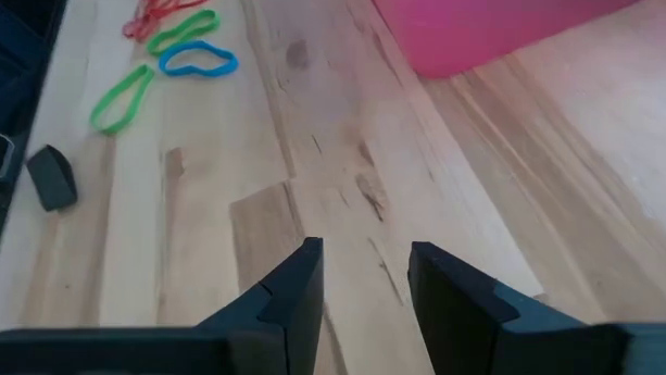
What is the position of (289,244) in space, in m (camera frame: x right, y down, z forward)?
(-0.023, 0.030, 0.185)

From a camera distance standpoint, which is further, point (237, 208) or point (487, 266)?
point (237, 208)

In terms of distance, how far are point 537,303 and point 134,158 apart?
0.269 m

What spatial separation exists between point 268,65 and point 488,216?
0.614 ft

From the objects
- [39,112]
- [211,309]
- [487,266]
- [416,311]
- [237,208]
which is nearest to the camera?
[416,311]

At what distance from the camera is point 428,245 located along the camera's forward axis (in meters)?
0.100

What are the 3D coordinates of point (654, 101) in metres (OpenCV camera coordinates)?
(0.151, -0.040, 0.164)

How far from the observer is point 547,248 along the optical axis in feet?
0.483

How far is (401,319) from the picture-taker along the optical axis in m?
0.151

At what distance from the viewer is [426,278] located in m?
0.087

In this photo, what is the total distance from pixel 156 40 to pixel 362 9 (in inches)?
7.61

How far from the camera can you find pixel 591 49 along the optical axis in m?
0.188

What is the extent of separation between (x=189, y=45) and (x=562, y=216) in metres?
0.300

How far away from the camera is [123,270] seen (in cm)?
21.0

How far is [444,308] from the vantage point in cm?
7.7

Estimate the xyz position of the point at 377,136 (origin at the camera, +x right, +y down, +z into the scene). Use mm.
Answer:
(25, -29, 202)

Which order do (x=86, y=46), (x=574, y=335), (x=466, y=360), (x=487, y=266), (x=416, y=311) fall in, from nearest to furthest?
1. (x=574, y=335)
2. (x=466, y=360)
3. (x=416, y=311)
4. (x=487, y=266)
5. (x=86, y=46)

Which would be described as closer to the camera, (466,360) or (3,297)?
(466,360)

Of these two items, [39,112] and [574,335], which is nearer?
[574,335]

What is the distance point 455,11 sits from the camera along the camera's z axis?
0.232m

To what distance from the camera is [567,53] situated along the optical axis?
19.1 centimetres

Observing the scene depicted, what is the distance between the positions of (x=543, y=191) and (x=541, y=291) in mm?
46

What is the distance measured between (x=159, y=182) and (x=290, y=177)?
0.319 ft
